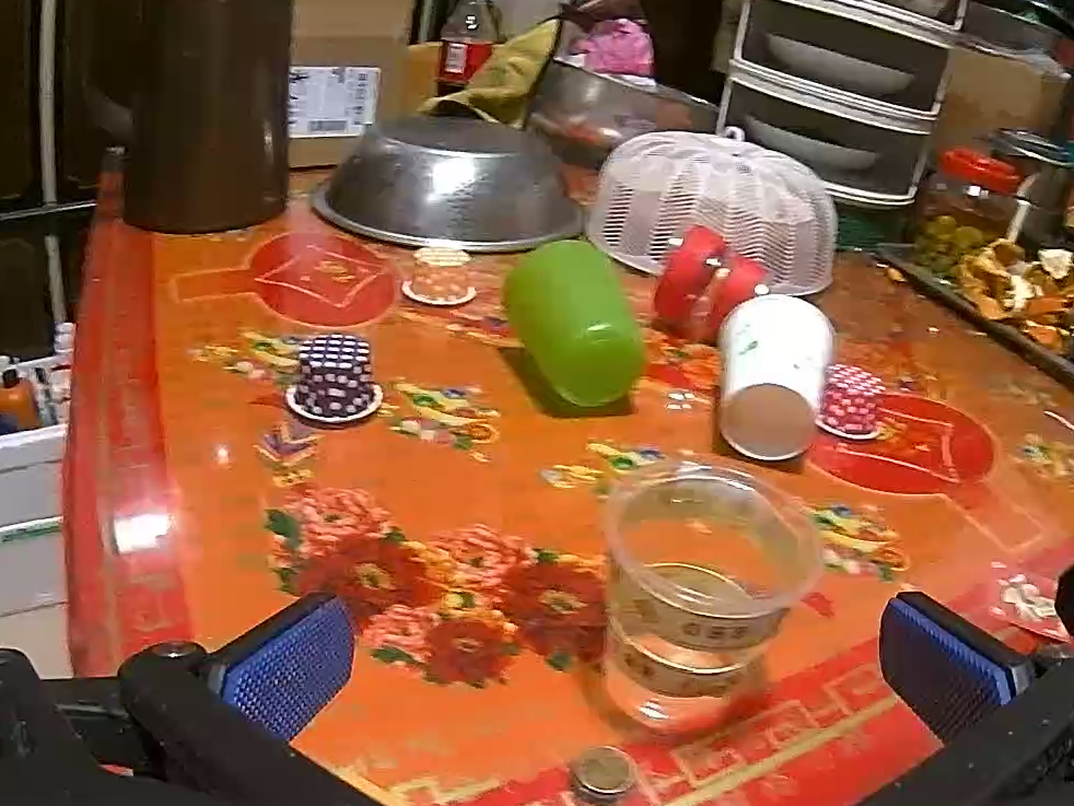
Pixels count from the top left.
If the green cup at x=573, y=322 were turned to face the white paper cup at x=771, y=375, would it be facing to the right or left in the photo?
right

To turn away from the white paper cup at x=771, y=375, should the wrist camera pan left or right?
left

